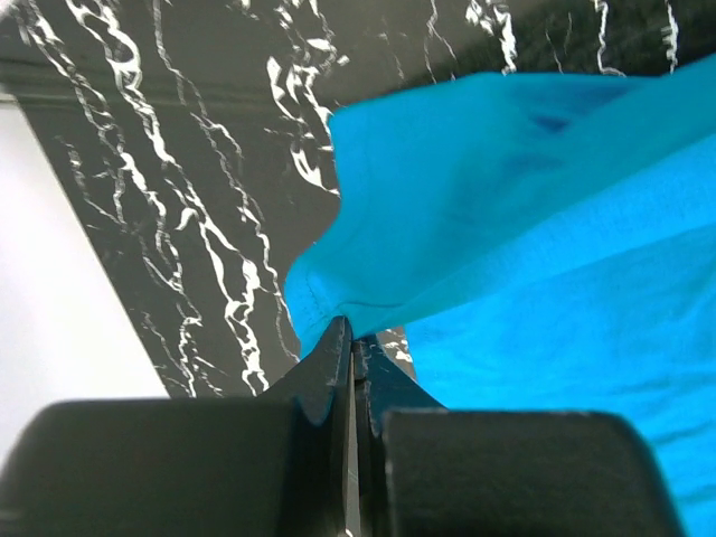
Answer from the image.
Which sits further from the lens, pixel 461,490 or pixel 459,222?
A: pixel 461,490 B: pixel 459,222
B
Could you check if pixel 191,139 is closer to the camera than 50 centimetres?
A: No B: Yes
B
Tell me the distance from the viewpoint to pixel 680,471.
A: 3.1 centimetres B: 1.6 centimetres C: 0.9 centimetres
A
